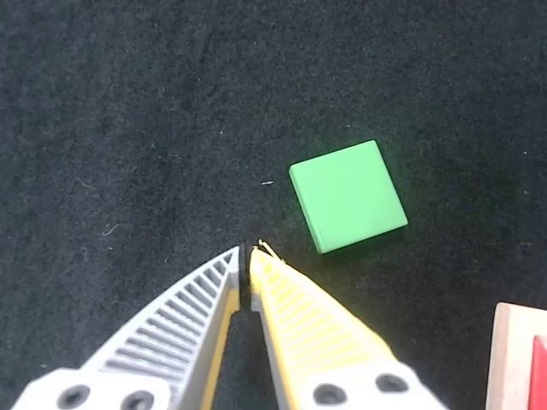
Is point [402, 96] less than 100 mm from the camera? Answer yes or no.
No.

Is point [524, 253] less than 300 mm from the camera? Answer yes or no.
Yes.

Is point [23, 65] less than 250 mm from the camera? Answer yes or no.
Yes.

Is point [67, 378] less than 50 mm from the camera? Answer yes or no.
No.

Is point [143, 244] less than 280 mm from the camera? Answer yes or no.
Yes.

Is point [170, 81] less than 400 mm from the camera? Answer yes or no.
Yes.

